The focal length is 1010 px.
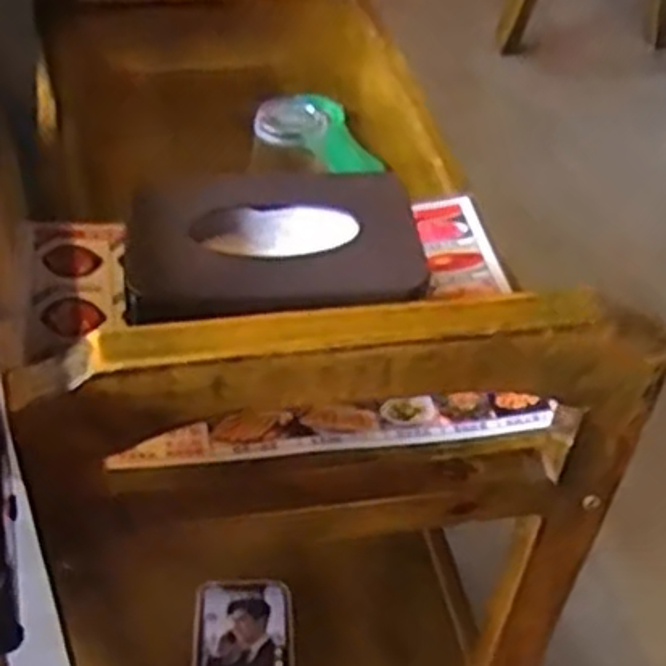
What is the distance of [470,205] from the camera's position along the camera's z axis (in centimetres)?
68.6

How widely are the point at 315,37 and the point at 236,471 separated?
452 millimetres

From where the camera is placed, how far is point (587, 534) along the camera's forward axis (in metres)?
0.554

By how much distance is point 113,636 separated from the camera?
528 millimetres

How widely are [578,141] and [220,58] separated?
1.036m

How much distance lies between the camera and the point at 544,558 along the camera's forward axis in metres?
0.567

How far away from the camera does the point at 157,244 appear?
0.517 metres

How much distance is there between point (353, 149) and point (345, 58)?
0.108m

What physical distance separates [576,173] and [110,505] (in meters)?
1.290

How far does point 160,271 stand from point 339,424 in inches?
4.93

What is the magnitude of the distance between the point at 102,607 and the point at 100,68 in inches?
16.61

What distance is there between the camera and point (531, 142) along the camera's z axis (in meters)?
1.645

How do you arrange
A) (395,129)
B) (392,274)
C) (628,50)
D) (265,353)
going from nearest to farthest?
(265,353) < (392,274) < (395,129) < (628,50)

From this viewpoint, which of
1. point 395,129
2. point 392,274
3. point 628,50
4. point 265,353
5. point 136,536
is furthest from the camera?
point 628,50

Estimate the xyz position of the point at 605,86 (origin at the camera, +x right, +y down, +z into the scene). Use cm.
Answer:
(50.0, -45.1, 193.8)

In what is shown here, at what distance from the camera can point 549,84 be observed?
189.3 cm

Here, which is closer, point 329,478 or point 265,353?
point 265,353

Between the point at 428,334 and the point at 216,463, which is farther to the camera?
the point at 216,463

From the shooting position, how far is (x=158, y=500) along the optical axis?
493mm

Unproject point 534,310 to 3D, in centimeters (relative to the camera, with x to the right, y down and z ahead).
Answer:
(8.6, -0.9, 44.1)

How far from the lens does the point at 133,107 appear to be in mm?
749

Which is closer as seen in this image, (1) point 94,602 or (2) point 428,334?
(2) point 428,334

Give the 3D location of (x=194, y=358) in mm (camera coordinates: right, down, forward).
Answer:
(-57, 11, 412)
